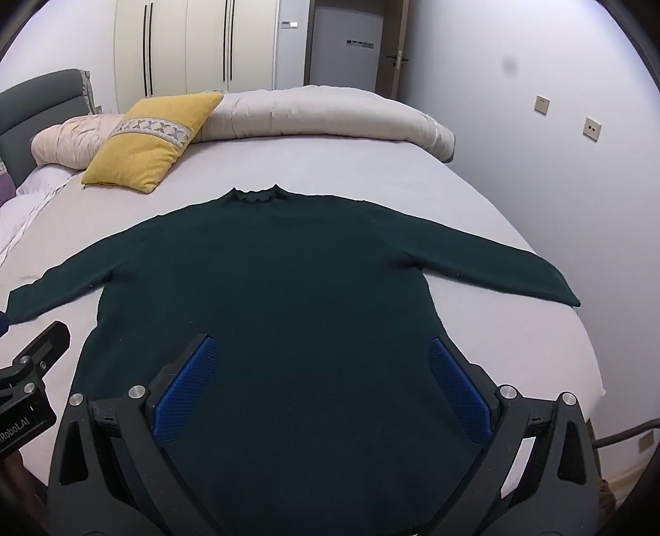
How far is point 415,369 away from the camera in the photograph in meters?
0.265

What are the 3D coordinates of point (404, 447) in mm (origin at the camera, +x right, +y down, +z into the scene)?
(84, 180, 201)

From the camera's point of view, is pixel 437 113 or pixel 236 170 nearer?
pixel 236 170

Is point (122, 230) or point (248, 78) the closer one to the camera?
point (122, 230)

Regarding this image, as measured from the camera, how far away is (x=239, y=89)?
6.387 feet

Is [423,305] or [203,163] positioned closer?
[423,305]

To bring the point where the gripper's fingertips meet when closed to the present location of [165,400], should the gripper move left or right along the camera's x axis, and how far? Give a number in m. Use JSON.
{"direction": "left", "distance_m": 0.053}

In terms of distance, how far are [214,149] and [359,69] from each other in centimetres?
314.7

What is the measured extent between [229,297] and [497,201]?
58.04 inches

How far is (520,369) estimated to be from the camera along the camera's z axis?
0.823 feet

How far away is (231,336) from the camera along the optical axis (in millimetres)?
281

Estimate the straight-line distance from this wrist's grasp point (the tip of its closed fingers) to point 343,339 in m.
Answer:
0.171

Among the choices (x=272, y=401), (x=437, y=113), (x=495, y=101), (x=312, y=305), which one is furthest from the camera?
(x=437, y=113)

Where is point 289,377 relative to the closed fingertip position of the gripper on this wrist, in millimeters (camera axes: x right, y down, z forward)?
(-36, 80, 126)

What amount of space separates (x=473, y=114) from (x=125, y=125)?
182.1 cm

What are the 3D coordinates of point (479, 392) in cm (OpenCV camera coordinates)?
(5.3, 4.1, 6.6)

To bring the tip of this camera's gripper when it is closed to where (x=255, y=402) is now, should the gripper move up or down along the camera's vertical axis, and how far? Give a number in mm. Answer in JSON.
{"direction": "down", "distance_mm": 101}

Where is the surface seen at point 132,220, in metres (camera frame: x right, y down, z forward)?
(-0.431, -0.112, 0.454)

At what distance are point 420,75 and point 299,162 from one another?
6.285 feet

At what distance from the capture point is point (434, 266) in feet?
1.248

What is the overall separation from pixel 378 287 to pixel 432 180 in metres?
0.459

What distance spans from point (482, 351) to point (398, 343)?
0.123 m

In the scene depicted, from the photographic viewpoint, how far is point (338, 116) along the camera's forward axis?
0.772 m

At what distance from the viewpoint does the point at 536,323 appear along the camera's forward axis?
306 millimetres

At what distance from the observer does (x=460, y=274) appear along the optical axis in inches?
14.65

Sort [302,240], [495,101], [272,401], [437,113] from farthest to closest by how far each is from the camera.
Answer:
[437,113], [495,101], [302,240], [272,401]

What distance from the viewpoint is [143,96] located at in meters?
1.569
